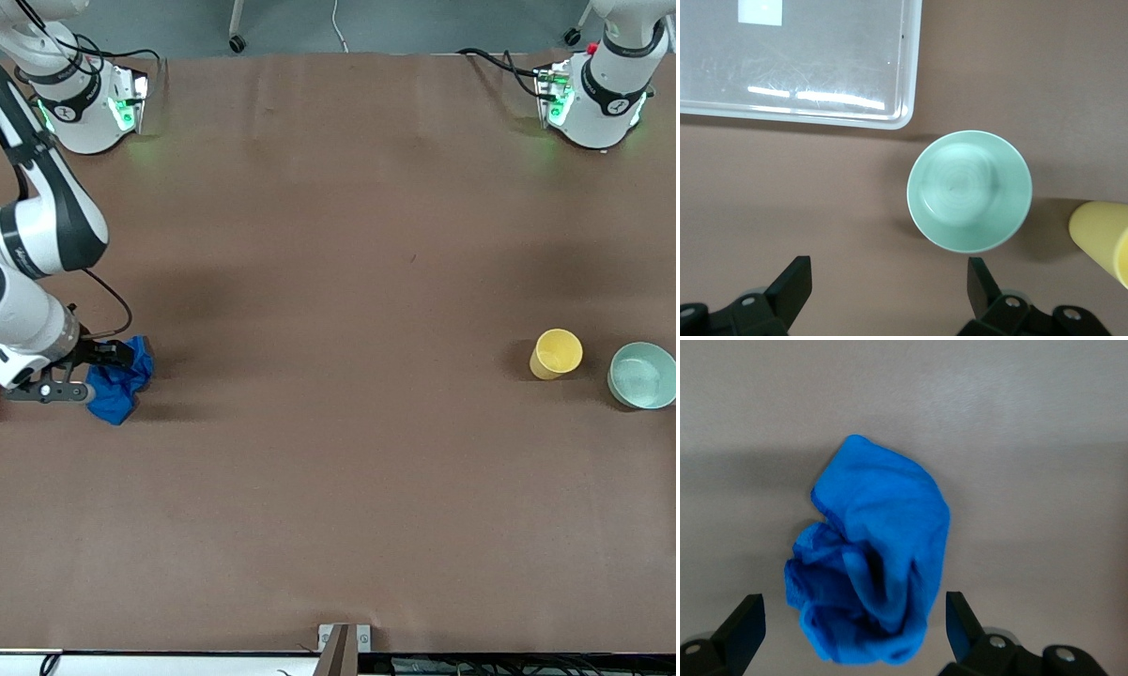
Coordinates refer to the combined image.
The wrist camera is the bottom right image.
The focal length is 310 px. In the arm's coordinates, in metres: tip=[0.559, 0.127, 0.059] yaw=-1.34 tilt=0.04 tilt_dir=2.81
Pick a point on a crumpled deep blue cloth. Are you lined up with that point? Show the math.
Crumpled deep blue cloth: pixel (873, 557)
Where the gripper would land: (855, 598)
Gap right in the picture ≈ 0.010 m
Gap up in the picture ≈ 0.018 m
Picture right, in the arm's axes = (cos(yaw), sin(yaw)) = (cos(-1.34), sin(-1.34)) = (0.229, -0.973)
Picture up, in the arm's axes = (-sin(yaw), cos(yaw)) = (0.973, 0.229)
Move = gap right × picture right + gap up × picture up = 0.010 × (0.229, -0.973) + 0.018 × (0.973, 0.229) = (0.020, -0.006) m
Goal = tip + move = (0.559, 0.127) + (0.020, -0.006) = (0.579, 0.121) m
Length of the move = √(0.020² + (-0.006)²) = 0.021 m
Lined up (within 0.02 m)? 0.021 ≥ 0.02, so no
